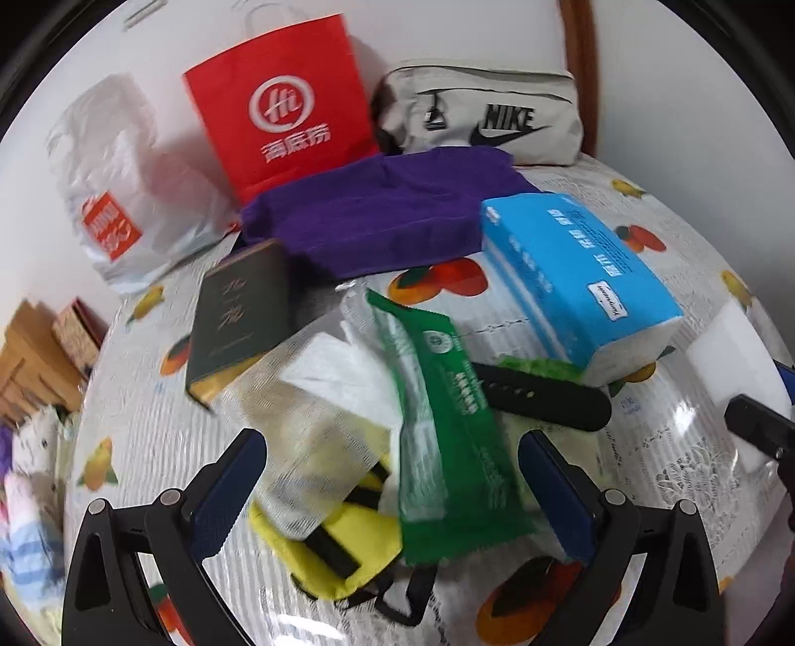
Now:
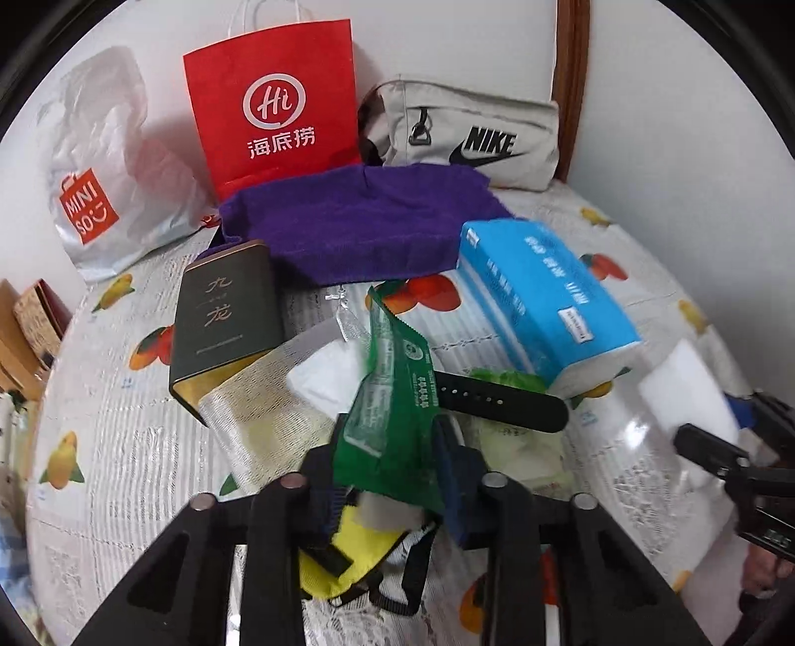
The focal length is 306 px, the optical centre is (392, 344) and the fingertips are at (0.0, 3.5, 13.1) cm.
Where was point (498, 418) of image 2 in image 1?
[530, 414]
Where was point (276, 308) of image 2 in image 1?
[288, 306]
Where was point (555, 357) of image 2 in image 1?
[587, 337]
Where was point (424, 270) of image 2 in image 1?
[447, 254]
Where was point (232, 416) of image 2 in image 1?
[242, 414]
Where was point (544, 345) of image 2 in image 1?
[574, 325]
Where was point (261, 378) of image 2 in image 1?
[267, 376]
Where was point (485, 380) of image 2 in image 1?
[514, 369]
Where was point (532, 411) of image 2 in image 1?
[571, 406]
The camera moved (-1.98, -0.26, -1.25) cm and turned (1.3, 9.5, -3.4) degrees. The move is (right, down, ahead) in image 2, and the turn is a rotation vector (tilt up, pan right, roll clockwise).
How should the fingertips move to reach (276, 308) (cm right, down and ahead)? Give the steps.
Same point in image 1: (288, 306)
Lens distortion: small
Without the rotation = (288, 306) rotated by (-1.3, -9.5, 3.4) degrees = (230, 302)
Shift in x = 230 - 276 = -46 px
Pixels from centre = 230 - 392 = -162 px
Depth = (focal length * move right - pixels from centre * move ahead) / shift = (306 * (-1.98) - (-162) * (-1.25)) / (-46) = (-605.88 - 202.5) / (-46) = -808.38 / (-46) = 17.6 cm
Right of the camera ~ -7.1 cm
Down from the camera ~ -2.2 cm
From the fingertips = (right, down, depth) - fingertips = (-7.1, -2.2, 17.6) - (0.0, 3.5, 13.1) = (-7.1, -5.7, 4.5) cm
Would the fingertips close on that exact spot? no
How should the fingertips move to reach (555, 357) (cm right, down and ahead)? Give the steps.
Same point in image 1: (587, 337)
Lens distortion: too large to triangulate
Estimated depth ~ 16.2 cm
Right of the camera ~ 9.6 cm
Down from the camera ~ 0.7 cm
From the fingertips = (right, down, depth) - fingertips = (9.6, 0.7, 16.2) - (0.0, 3.5, 13.1) = (9.6, -2.8, 3.1) cm
Would the fingertips close on that exact spot? no
